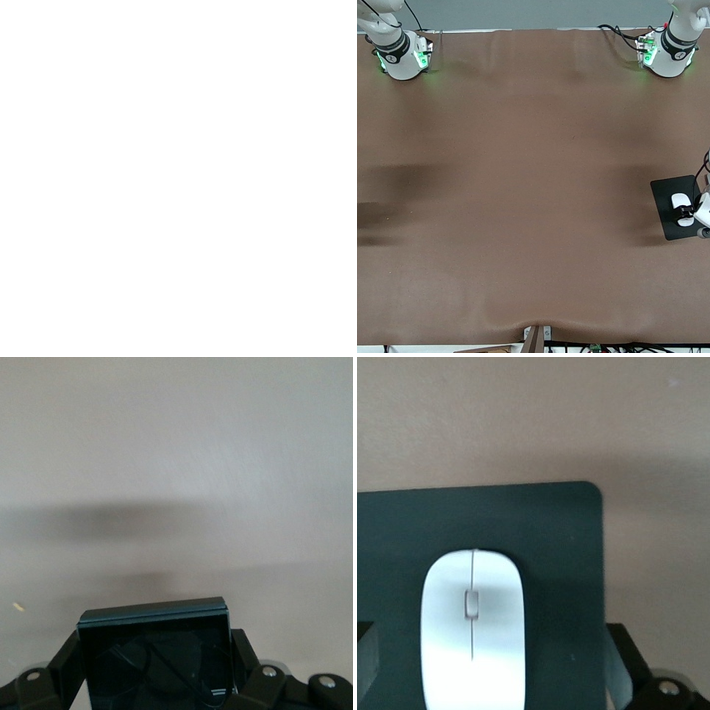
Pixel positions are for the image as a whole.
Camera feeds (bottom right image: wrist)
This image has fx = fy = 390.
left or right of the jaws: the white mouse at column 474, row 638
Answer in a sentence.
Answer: Measured against the claw, the white mouse at column 474, row 638 lies left.
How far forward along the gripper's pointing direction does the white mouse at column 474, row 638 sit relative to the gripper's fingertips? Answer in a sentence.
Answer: In the gripper's forward direction, the gap from the tips to the white mouse at column 474, row 638 measures 5.2 centimetres.
